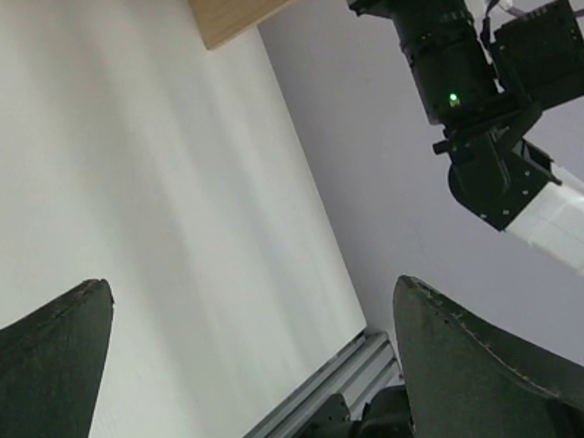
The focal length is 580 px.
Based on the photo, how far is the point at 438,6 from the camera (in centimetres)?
44.1

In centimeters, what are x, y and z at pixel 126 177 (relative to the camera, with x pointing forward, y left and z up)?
(55.3, 16.3, 4.1)

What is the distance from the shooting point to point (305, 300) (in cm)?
77.1

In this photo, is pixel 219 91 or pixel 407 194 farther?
pixel 407 194

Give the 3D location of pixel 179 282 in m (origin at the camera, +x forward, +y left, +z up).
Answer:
(0.573, 0.114, -0.064)

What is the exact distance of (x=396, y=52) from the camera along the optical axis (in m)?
0.859

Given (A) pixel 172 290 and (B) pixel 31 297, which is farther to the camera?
(A) pixel 172 290

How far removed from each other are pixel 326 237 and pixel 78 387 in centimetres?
76.7

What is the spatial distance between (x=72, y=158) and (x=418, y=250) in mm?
567

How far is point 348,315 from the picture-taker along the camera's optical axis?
863mm

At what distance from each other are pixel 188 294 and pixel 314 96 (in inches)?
18.21

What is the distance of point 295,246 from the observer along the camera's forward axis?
0.790 m

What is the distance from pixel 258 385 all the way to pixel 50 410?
0.550 m

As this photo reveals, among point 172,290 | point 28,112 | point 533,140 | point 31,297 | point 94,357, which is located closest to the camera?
point 94,357

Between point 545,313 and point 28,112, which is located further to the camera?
point 545,313

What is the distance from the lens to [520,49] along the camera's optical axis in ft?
1.382

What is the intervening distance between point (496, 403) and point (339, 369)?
0.732 metres

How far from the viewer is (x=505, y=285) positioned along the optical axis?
85.6 centimetres

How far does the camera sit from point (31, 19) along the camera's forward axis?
51.0 cm

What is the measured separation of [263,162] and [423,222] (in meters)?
0.273

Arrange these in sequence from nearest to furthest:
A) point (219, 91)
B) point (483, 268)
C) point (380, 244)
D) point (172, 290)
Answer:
point (172, 290), point (219, 91), point (483, 268), point (380, 244)

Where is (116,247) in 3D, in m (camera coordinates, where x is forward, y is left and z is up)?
(0.515, 0.161, -0.026)

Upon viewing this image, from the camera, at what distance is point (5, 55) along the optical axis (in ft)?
1.549
